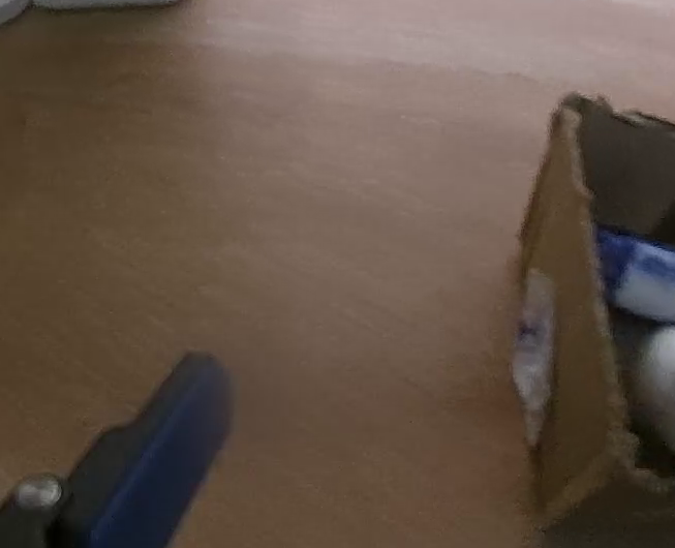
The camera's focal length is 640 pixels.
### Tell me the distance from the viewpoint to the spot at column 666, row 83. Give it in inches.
around 11.8in

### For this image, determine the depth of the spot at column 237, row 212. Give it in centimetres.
around 24.0cm

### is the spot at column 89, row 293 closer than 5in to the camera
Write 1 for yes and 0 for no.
0

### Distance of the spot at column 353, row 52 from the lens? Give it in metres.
around 0.301m

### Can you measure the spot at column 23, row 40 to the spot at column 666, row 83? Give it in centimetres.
around 35.8cm

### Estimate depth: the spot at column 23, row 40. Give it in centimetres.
around 30.3cm

